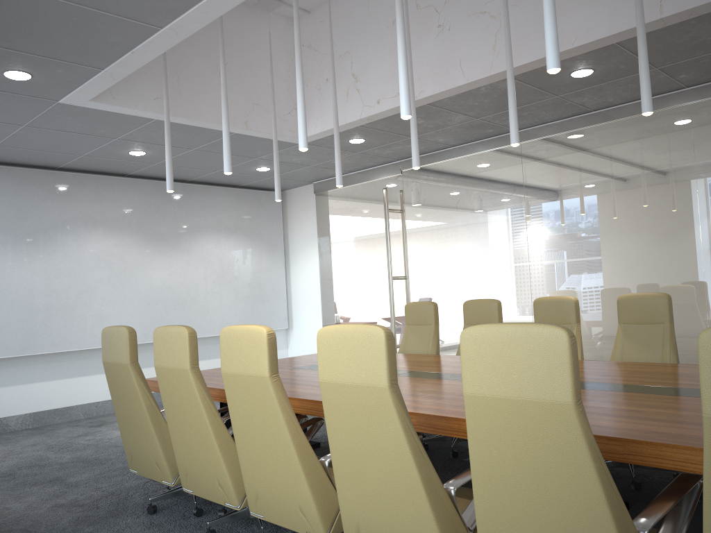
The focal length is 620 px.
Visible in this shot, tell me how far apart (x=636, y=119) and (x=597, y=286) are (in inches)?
76.4

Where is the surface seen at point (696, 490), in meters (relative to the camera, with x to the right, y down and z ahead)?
(1.34, 0.88, 2.42)

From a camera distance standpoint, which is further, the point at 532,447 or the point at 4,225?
the point at 4,225

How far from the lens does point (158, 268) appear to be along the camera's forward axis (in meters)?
9.41

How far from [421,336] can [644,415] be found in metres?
3.97

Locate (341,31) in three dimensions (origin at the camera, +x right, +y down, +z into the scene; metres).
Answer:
(-0.16, -2.72, 7.12)

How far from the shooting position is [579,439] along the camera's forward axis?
6.57 ft

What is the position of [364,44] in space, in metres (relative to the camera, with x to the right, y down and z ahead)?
(0.10, -2.48, 6.85)

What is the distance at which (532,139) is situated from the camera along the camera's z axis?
25.5ft

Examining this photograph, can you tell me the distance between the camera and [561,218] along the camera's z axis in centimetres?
754

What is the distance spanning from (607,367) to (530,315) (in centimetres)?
338

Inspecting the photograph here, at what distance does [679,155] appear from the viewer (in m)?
6.60

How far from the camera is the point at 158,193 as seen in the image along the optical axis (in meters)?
9.49

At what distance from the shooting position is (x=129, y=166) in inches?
341

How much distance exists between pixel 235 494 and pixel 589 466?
2.37 m

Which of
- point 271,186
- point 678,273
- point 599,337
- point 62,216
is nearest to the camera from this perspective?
point 678,273

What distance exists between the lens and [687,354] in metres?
6.56

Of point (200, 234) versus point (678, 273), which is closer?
point (678, 273)

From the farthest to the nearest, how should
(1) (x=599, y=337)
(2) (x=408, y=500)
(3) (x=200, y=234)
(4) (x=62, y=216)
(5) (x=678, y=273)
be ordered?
(3) (x=200, y=234)
(4) (x=62, y=216)
(1) (x=599, y=337)
(5) (x=678, y=273)
(2) (x=408, y=500)

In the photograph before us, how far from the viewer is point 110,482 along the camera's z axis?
5.42 m

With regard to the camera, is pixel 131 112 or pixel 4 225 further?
pixel 4 225

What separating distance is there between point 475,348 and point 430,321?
452 cm

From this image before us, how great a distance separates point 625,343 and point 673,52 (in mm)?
2601
